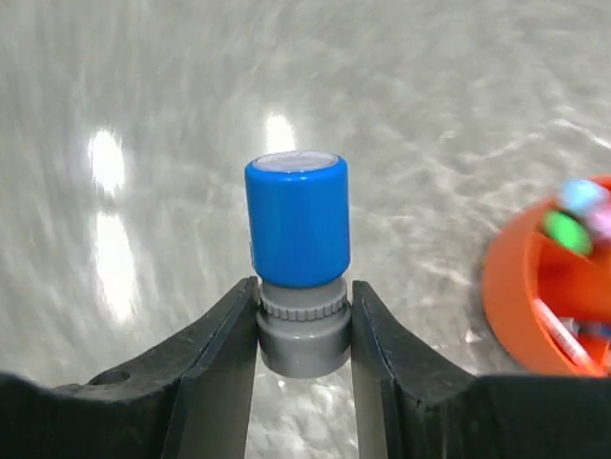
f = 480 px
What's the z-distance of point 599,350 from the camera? It's 30.1cm away.
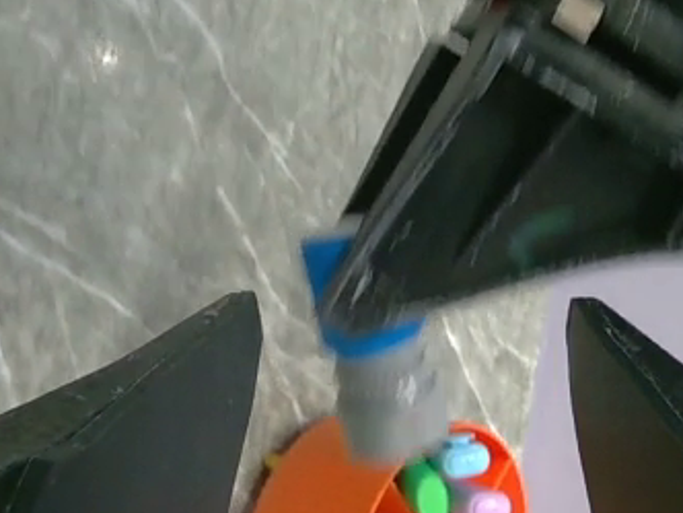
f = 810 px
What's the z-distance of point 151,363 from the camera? It's 11.2cm away.
